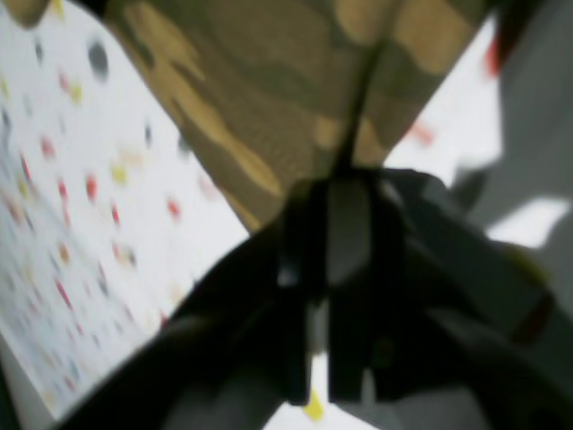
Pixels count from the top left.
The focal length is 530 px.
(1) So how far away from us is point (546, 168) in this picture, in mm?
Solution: 93 mm
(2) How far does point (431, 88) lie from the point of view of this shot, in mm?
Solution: 99 mm
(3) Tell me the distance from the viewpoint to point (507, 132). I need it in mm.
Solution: 96 mm
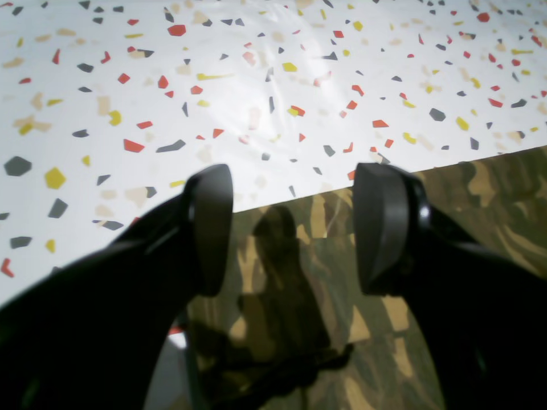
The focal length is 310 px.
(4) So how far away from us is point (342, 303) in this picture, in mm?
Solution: 182 mm
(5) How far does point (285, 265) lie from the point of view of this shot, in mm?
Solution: 191 mm
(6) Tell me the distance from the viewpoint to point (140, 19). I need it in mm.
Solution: 260 mm
